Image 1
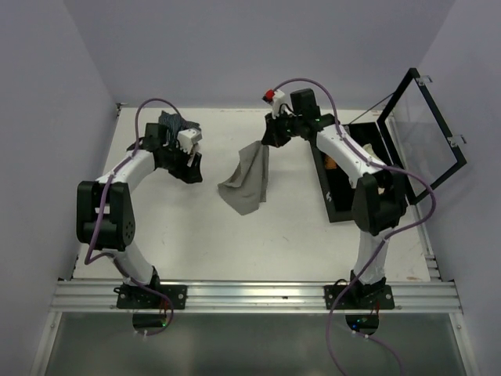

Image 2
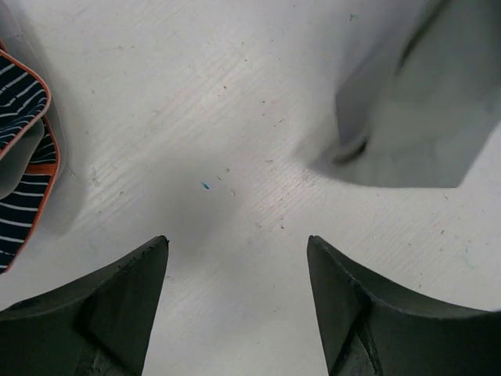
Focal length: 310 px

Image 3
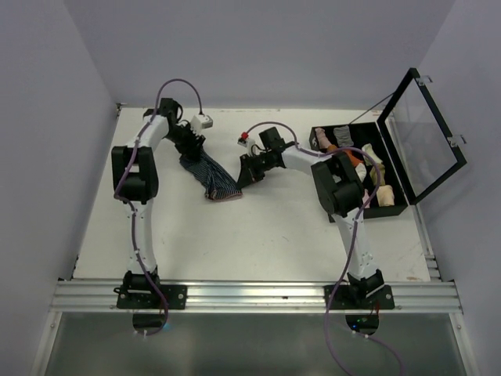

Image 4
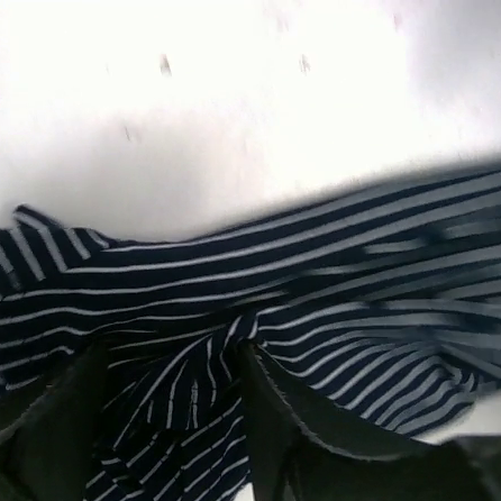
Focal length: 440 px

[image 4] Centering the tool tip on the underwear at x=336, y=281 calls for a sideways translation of 59 millimeters to the right.
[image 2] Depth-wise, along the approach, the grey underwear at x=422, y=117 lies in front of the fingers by 121 millimeters.
